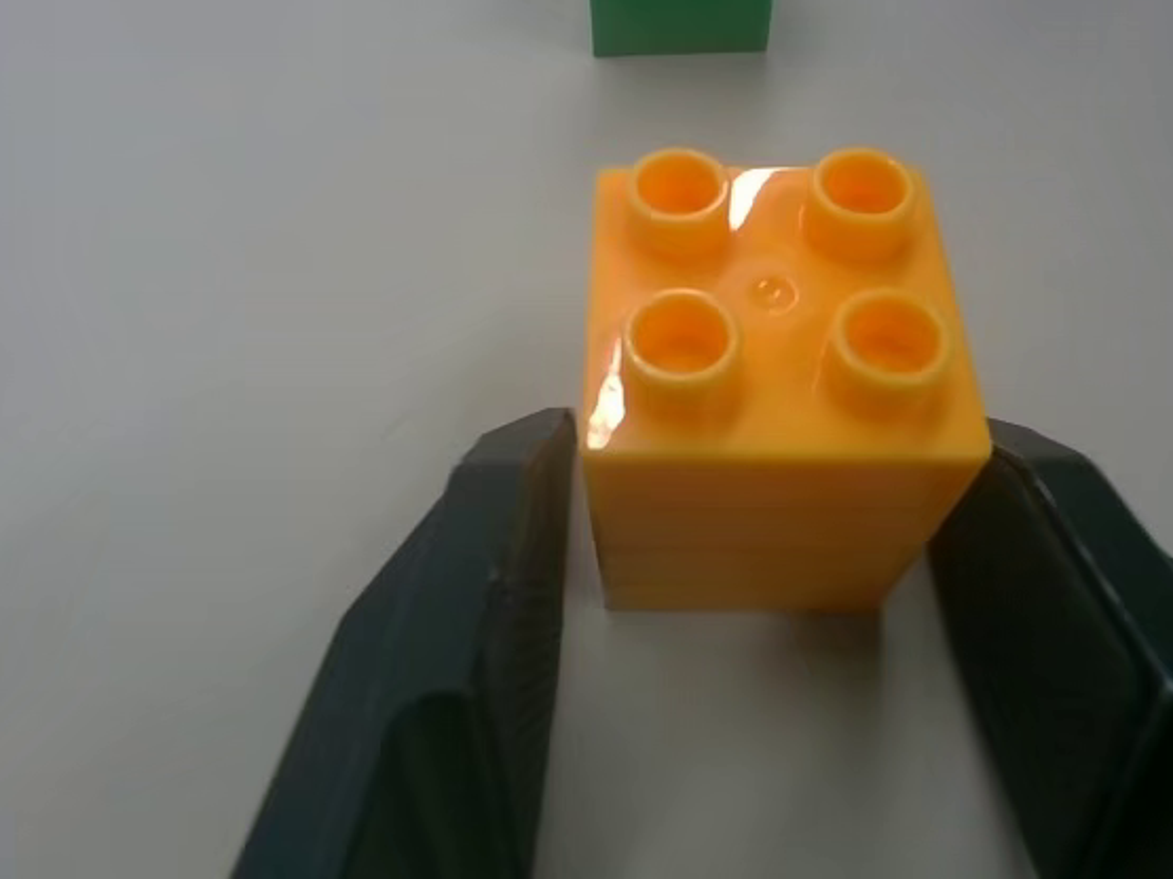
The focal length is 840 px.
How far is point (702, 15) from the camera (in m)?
0.14
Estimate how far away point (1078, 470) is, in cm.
7.8
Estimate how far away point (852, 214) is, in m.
0.08
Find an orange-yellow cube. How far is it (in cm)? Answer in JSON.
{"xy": [785, 434], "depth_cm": 6.9}
